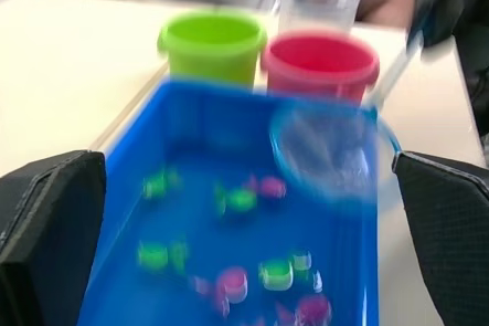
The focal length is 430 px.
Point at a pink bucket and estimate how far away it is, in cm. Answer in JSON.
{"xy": [327, 64], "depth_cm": 45.3}
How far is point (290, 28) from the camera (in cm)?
49.9
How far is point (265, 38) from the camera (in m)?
0.444
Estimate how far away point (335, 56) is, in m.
0.447
